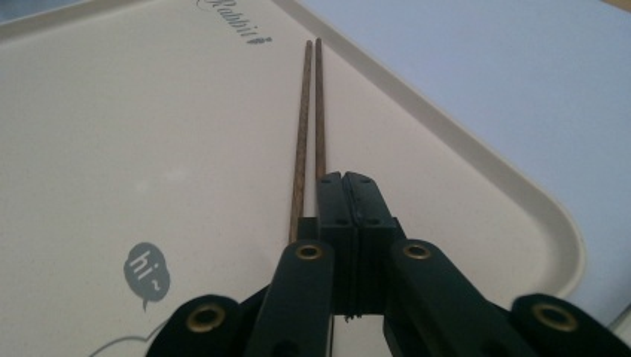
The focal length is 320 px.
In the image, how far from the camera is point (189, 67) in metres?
0.242

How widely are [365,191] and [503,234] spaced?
0.107 m

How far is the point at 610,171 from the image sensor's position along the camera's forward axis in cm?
18.4

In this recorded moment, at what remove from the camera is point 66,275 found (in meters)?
0.152

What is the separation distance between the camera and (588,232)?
0.534 ft

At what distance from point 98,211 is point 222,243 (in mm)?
72

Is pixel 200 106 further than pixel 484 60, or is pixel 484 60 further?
pixel 484 60

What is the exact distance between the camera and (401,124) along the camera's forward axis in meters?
0.203

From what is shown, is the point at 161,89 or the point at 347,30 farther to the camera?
the point at 347,30

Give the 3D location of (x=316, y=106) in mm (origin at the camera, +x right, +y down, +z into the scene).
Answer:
(1, -48, 215)

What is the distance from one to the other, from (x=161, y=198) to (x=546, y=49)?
0.297m

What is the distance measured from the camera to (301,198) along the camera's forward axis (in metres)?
0.174

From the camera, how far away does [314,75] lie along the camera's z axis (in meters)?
0.234

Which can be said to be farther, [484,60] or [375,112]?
[484,60]

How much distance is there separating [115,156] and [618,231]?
0.912 feet

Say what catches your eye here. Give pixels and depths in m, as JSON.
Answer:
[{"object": "chopsticks", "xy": [304, 112], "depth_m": 0.212}]

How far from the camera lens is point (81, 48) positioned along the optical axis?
262 millimetres

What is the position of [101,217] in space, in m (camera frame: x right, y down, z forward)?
(-0.112, 0.021, 0.169)
